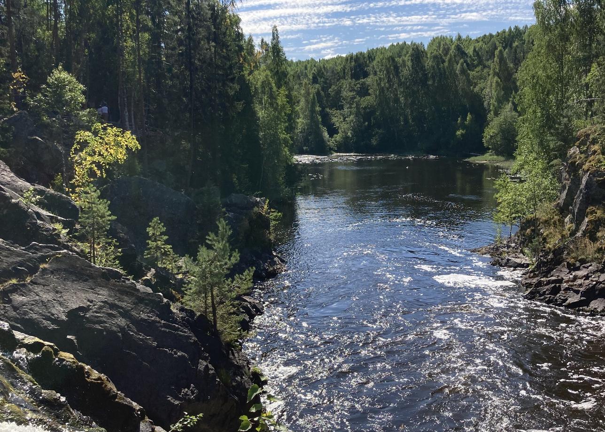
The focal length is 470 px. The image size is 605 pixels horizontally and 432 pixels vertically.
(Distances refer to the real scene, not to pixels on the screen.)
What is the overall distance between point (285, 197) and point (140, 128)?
23058 mm

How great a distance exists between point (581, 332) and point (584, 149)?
62.1 feet

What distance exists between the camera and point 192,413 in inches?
609

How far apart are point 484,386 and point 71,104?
28.2 metres

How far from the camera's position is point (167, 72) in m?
51.2

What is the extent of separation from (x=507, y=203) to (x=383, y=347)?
24.1 metres

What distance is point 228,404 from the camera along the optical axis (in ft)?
55.7

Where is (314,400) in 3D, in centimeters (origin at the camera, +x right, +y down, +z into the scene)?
(53, 825, 2108)

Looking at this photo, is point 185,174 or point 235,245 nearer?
point 235,245

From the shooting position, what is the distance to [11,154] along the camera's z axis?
95.9 feet

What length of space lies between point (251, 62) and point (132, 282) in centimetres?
6069

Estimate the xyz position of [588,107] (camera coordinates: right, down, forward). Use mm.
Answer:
(29520, -11182, 48750)

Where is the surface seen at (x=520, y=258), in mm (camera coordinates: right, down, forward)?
(18085, 3485, 39125)

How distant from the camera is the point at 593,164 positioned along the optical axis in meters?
35.6

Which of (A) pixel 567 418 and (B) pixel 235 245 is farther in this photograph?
(B) pixel 235 245

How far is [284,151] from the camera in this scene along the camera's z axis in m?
64.8

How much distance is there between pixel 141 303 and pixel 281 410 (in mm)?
8024

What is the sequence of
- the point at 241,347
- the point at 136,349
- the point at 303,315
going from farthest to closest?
the point at 303,315, the point at 241,347, the point at 136,349

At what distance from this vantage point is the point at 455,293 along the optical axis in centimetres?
3325

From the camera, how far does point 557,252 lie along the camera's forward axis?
34812 mm

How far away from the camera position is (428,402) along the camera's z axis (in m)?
20.7

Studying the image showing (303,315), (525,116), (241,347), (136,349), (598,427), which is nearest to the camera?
(136,349)

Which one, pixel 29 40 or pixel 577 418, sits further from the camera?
pixel 29 40
